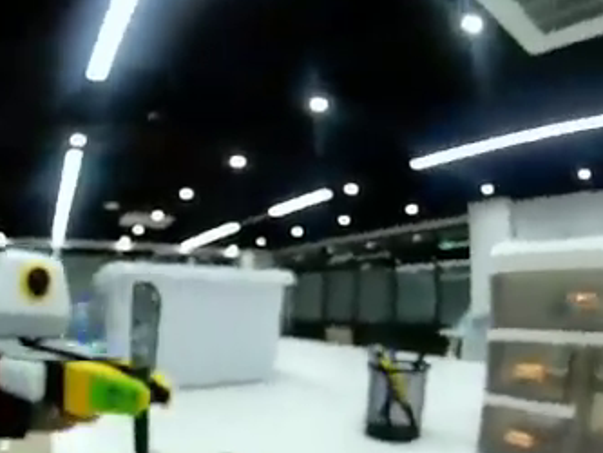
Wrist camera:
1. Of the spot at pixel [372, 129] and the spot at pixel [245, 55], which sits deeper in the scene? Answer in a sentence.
Of the spot at pixel [372, 129] and the spot at pixel [245, 55], the one farther from the camera is the spot at pixel [372, 129].
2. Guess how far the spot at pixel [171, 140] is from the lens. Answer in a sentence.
The spot at pixel [171, 140] lies at roughly 4.06m from the camera.
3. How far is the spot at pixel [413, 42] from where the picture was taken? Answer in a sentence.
The spot at pixel [413, 42] lies at roughly 2.69m from the camera.
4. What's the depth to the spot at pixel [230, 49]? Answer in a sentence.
The spot at pixel [230, 49] sits 2.80m from the camera.
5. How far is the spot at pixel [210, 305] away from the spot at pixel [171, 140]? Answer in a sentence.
The straight-line distance between the spot at pixel [210, 305] and the spot at pixel [171, 140] is 3.74m.
